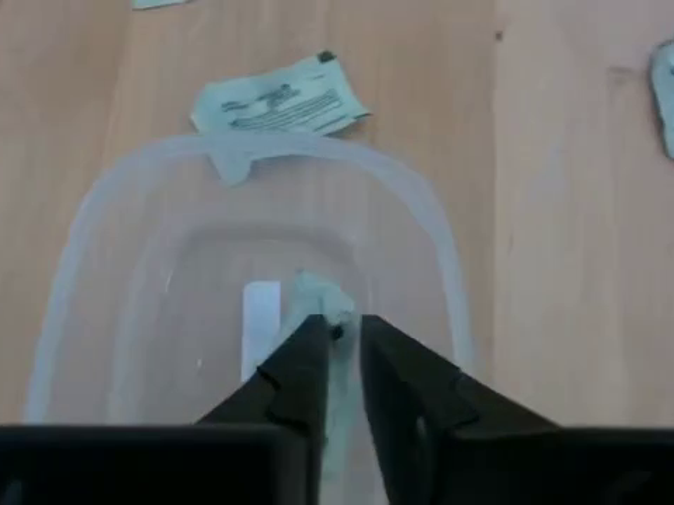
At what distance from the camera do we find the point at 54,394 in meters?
0.132

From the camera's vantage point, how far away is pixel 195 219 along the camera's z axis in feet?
0.491

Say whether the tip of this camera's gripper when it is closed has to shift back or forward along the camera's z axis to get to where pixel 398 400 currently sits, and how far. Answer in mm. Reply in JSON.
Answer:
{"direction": "back", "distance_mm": 32}

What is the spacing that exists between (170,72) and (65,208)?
0.200 ft

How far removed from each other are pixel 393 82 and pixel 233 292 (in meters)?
0.098

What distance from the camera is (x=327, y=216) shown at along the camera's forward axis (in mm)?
157

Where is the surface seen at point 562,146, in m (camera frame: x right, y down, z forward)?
(0.084, -0.040, 0.179)

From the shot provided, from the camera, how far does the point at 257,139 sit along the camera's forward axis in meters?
0.158

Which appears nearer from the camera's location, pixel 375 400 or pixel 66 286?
pixel 375 400

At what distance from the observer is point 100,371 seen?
13.5cm

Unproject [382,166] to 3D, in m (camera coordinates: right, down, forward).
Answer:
(0.016, -0.031, 0.165)

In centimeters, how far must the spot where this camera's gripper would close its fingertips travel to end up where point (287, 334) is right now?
3.9

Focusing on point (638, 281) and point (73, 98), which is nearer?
point (73, 98)

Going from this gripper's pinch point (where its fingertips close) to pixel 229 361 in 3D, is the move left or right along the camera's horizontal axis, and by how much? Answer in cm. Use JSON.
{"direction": "left", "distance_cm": 3.5}

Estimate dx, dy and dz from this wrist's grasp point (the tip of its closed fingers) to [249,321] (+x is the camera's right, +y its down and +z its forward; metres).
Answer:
(-0.029, 0.003, 0.036)

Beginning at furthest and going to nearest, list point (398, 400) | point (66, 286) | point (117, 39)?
point (117, 39)
point (66, 286)
point (398, 400)

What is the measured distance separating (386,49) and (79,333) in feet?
0.488

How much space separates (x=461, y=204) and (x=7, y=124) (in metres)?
0.161

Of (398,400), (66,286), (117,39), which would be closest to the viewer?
(398,400)

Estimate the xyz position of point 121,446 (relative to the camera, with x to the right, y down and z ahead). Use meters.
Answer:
(-0.017, 0.015, 0.033)

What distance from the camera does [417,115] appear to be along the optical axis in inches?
6.74

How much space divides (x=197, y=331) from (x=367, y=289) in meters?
0.058

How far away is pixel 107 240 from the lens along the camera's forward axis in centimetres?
14.4

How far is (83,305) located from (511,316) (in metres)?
0.143

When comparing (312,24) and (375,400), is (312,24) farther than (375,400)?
Yes

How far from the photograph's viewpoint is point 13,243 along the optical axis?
13.9cm

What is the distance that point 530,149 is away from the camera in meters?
0.176
